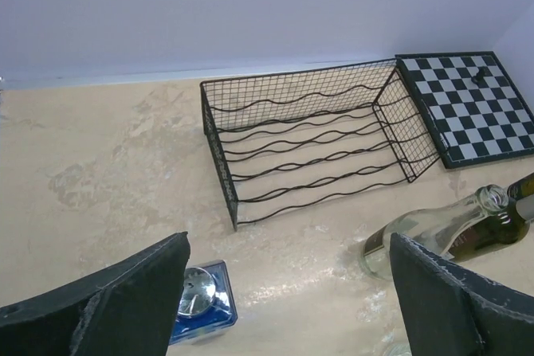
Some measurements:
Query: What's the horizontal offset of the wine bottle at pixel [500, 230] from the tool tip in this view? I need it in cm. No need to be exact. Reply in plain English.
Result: The lateral offset of the wine bottle at pixel [500, 230] from the gripper fingertips is 28 centimeters right.
